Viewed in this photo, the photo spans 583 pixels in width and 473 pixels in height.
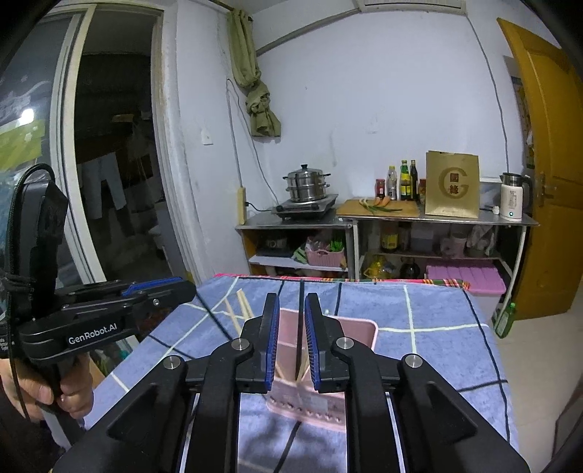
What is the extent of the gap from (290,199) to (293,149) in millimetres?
464

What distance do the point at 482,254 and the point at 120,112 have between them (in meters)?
4.03

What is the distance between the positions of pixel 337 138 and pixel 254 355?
159.6 centimetres

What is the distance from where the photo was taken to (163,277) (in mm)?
2382

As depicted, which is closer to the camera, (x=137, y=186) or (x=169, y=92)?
(x=169, y=92)

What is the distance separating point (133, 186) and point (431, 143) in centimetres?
341.0

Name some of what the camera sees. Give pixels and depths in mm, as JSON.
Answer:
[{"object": "blue checked cloth", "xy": [437, 327], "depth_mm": 361}, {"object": "pink divided utensil holder", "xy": [361, 329], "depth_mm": 262}]

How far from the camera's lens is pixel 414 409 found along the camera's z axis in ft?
0.15

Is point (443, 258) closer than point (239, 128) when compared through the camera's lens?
Yes

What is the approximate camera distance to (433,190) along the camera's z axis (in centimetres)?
90.2

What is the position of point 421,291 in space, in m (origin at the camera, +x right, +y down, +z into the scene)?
(0.323, 0.116, 0.475)

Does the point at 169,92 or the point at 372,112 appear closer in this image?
the point at 169,92

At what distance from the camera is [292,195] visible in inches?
54.62

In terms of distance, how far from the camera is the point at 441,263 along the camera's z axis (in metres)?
1.22

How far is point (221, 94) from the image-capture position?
1180 mm

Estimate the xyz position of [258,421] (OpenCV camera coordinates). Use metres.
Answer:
(-0.048, 0.267, 0.257)

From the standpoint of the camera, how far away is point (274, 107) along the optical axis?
1.51 meters

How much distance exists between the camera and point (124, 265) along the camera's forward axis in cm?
271.4
